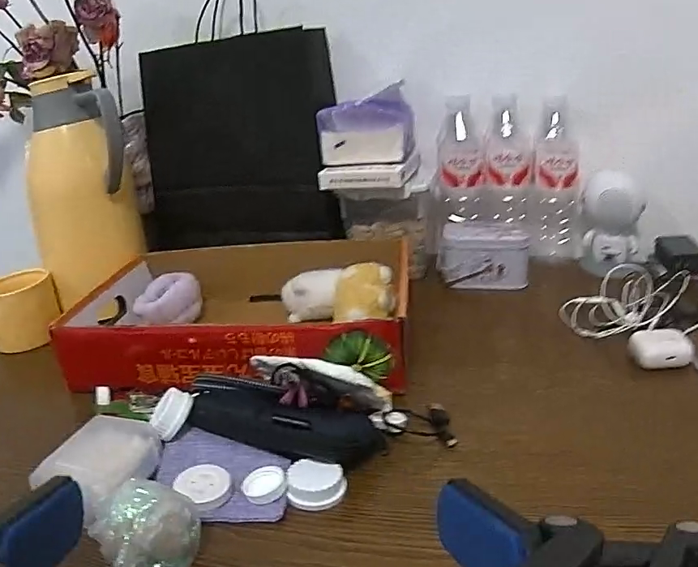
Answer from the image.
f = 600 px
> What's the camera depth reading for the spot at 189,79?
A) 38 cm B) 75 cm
B)
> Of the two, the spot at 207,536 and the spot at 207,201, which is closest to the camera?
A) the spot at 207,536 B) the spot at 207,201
A)
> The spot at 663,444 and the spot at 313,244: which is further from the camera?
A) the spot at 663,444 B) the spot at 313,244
B)
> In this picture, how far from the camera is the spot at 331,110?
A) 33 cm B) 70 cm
B)
